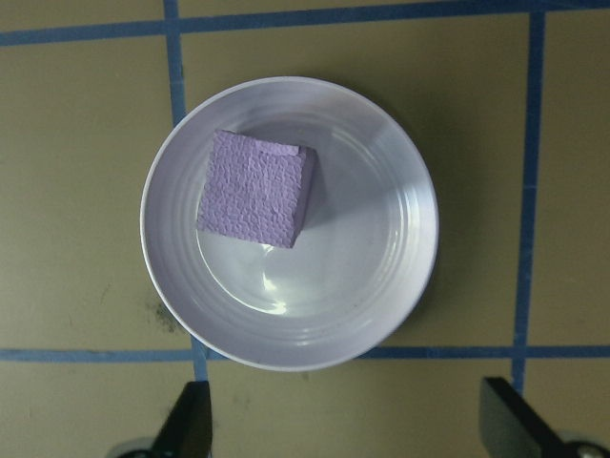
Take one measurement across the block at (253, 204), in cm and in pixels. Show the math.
True span: about 5.9 cm
Opposite edges: (246, 240), (266, 142)
Span in the image = sqrt((266 - 246)^2 + (240 - 142)^2) = 100 px
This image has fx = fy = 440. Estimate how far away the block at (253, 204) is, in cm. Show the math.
Distance = focal length * true span / span in the image = 440 * 5.9 / 100 = 26.0 cm
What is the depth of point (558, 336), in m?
0.321
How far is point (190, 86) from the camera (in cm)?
30.7
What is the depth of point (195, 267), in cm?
31.9
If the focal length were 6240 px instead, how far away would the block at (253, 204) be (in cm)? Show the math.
Distance = focal length * true span / span in the image = 6240 * 5.9 / 100 = 368.2 cm
